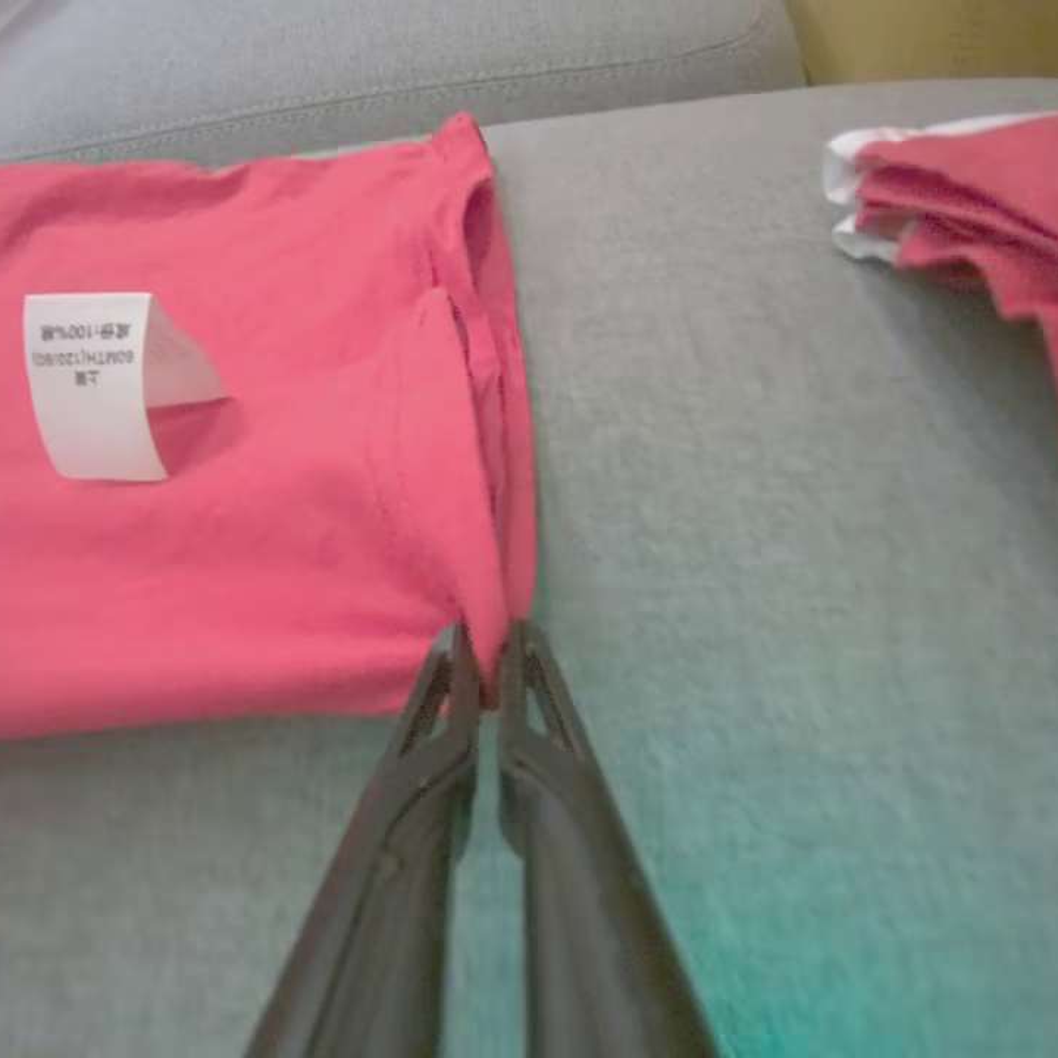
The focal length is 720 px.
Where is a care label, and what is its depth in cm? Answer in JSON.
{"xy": [105, 385], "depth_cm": 13.0}
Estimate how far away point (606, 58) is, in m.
0.379
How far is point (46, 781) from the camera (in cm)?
12.9
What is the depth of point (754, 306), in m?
0.178
